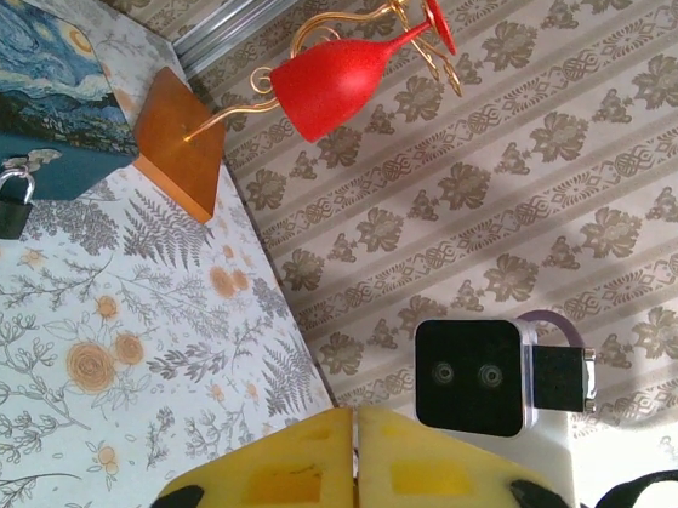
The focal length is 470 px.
What is the distance between the camera and the tiny padlock at (4, 205)?
A) 32 centimetres B) 66 centimetres
=> A)
Tell me the distance from the viewpoint to the blue starry tin at (28, 66).
A) 33 centimetres B) 17 centimetres
=> A)
how far is it the flowered table at (102, 332) to the tiny padlock at (4, 205)
A) 17 centimetres B) 12 centimetres
=> B)
I'd like to know which is nearer the camera: the flowered table at (102, 332) or the spot at (411, 178).
A) the flowered table at (102, 332) B) the spot at (411, 178)
=> A)
Which is closer to the camera if you compare the spot at (45, 83) and the spot at (224, 80)?
A) the spot at (224, 80) B) the spot at (45, 83)
=> B)
Which is further off, the spot at (479, 125) or the spot at (423, 492)?
A) the spot at (479, 125) B) the spot at (423, 492)
=> A)
Tell me the distance from the viewpoint to the spot at (440, 189).
A) 304 centimetres B) 66 centimetres C) 31 centimetres D) 142 centimetres
=> B)
Could you tell me how far apart the spot at (466, 404) and the spot at (45, 83) really are?
A) 16 centimetres B) 35 centimetres C) 75 centimetres
=> B)
